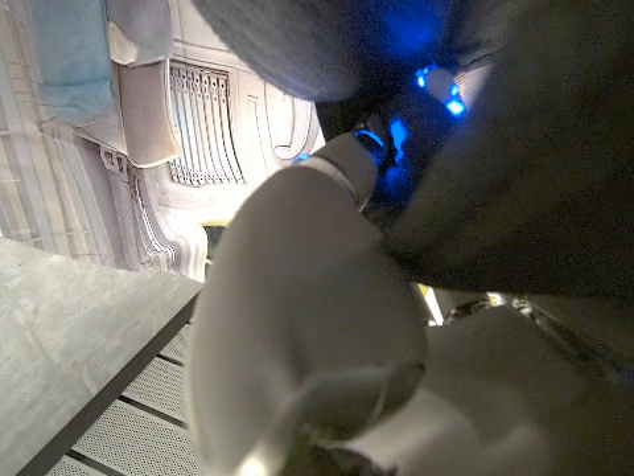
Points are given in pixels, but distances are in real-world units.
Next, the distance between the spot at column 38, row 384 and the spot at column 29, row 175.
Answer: approximately 0.653 m
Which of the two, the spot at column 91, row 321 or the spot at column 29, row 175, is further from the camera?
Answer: the spot at column 91, row 321
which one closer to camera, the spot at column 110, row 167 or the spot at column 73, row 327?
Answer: the spot at column 110, row 167
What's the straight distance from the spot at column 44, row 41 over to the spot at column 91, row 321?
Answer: approximately 0.856 m
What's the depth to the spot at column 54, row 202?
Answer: approximately 0.805 m
